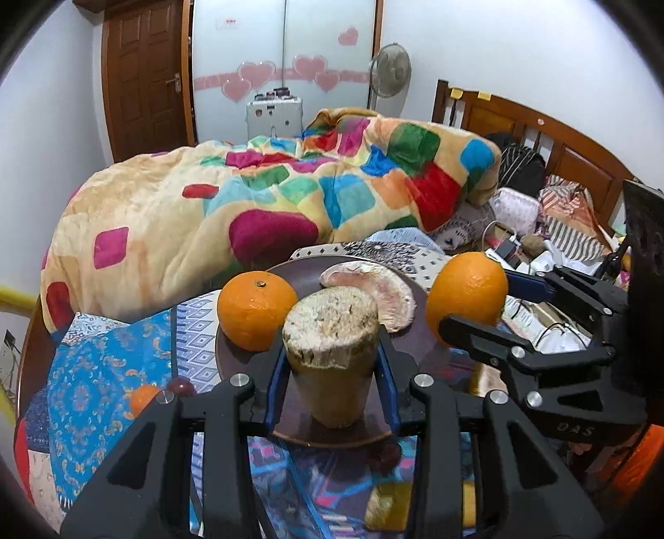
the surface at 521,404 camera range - 6.7 cm
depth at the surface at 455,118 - 123.9 cm
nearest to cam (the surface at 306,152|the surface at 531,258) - the surface at 531,258
